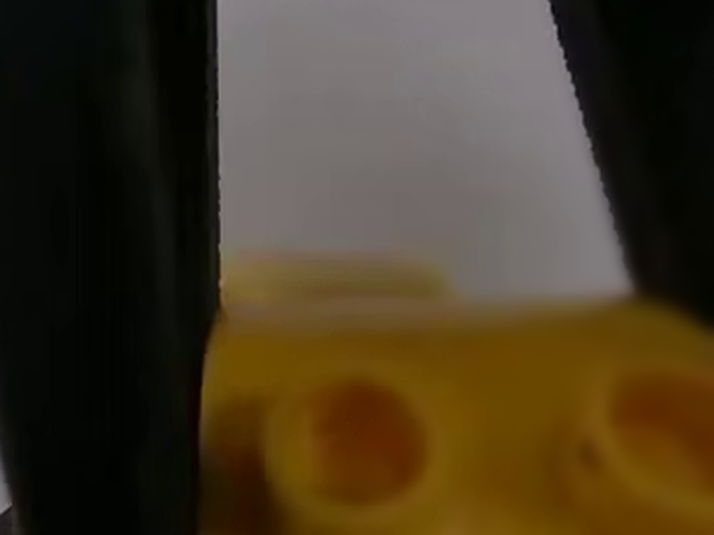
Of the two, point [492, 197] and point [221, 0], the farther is point [221, 0].
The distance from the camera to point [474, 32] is 18.4 centimetres.
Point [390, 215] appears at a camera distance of 14.4 centimetres.
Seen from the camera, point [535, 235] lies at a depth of 14.4 centimetres.
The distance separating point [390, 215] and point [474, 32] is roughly 6.4 centimetres.
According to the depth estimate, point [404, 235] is 14.1 centimetres from the camera.
